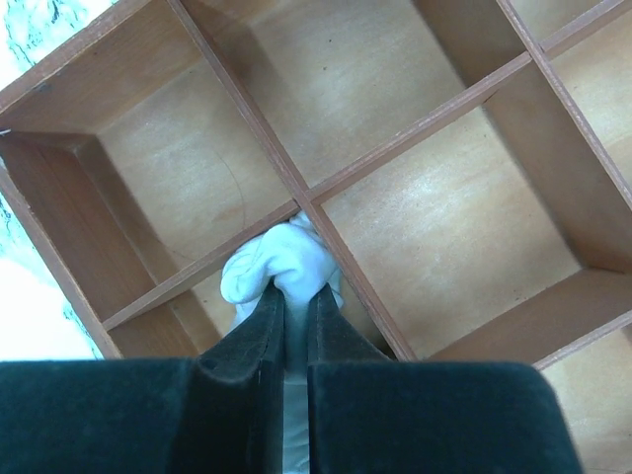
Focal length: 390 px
Question: Can you tell me which is farther away, the point at (156, 61) or the point at (96, 342)?
Answer: point at (156, 61)

Question: Give me the range from the camera to the point at (34, 99). Report lengths in centimetres.
Answer: 14.0

Question: From where the camera stands, is the point at (606, 331) or the point at (606, 131) closer?
Answer: point at (606, 331)

Question: What's the range from the camera to the point at (367, 91), in centimetres?
Answer: 16.4

Question: Depth reading at the point at (484, 312), in centimetres?
Answer: 16.3

Question: Estimate the distance that separates the point at (484, 312) and the point at (34, 99). Report lengths in centimetres.
Answer: 19.4

